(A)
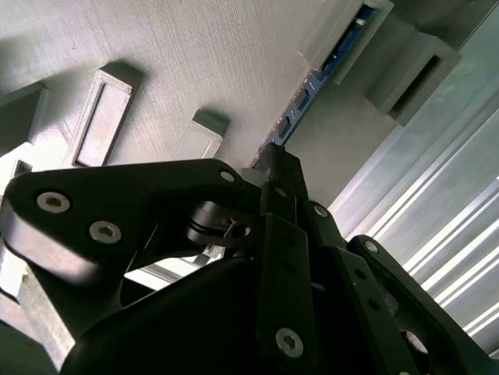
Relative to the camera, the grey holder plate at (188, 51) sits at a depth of 16.6cm.
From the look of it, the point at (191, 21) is 16.0cm from the camera.
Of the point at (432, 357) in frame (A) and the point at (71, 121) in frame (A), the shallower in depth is the point at (432, 357) in frame (A).
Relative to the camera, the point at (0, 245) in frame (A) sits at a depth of 7.4cm.
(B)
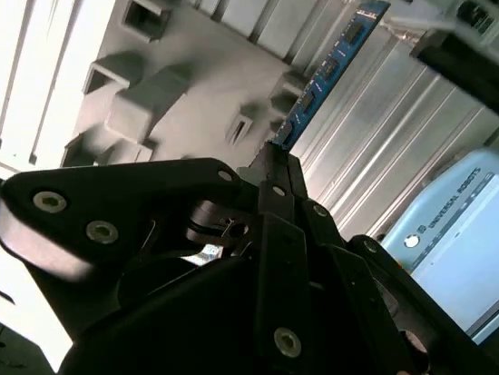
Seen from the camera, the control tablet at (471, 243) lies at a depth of 41.7cm.
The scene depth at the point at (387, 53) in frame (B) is 35.2cm.
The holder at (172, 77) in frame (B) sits 35.2cm from the camera.
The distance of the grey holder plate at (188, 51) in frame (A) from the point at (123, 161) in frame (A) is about 7.0cm.
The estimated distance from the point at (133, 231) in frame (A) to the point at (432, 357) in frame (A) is 8.5cm.
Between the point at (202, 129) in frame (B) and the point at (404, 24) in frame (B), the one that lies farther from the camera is the point at (202, 129) in frame (B).
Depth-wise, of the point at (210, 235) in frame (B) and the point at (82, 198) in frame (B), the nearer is the point at (82, 198) in frame (B).
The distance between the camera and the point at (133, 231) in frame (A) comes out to 7.9cm.
